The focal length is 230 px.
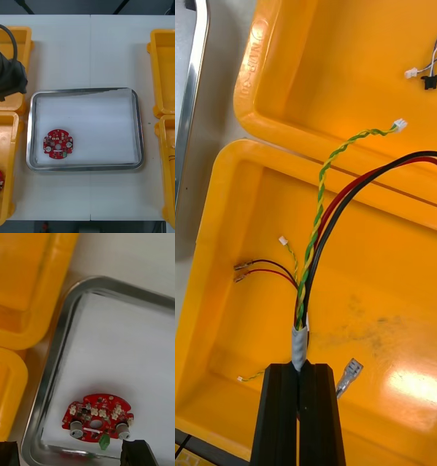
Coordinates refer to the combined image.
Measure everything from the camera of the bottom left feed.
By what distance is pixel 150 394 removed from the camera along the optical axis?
1.054 feet

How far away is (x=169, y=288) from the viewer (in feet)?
0.897

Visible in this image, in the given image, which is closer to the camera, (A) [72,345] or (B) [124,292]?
(B) [124,292]

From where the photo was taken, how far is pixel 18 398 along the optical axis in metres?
0.217

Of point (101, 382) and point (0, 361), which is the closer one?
point (0, 361)

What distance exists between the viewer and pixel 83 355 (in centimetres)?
28.3

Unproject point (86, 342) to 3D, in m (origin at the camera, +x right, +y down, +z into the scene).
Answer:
(-0.002, -0.009, 0.278)

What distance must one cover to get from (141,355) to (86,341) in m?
0.074

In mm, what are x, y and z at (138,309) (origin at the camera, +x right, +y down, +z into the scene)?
(60, -47, 275)

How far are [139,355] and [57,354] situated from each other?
107mm

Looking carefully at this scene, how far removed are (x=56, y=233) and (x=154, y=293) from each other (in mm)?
118

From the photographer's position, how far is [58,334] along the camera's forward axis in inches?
9.58

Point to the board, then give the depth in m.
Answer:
[96,424], 0.315 m

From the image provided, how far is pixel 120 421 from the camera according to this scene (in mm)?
314

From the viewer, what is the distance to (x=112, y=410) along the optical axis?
0.301 m

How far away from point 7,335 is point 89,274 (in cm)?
11.6

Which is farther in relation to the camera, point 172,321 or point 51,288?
point 172,321

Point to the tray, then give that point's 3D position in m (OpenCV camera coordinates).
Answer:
[48, 391], at (-0.047, 0.051, 0.275)

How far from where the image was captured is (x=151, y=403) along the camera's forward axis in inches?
12.86
